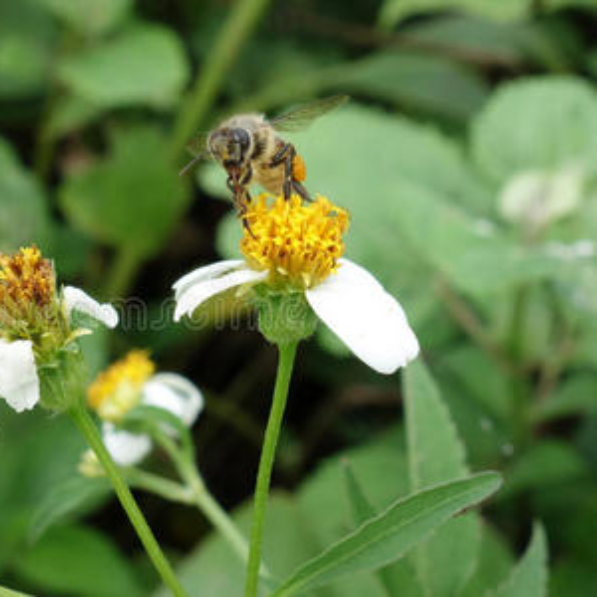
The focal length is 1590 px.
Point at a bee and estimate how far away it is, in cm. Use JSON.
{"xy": [261, 152], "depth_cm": 14.6}
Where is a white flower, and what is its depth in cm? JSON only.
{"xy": [329, 305], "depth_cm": 12.8}
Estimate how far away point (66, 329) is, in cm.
13.1
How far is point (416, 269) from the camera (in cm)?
20.0
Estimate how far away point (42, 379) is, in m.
0.129
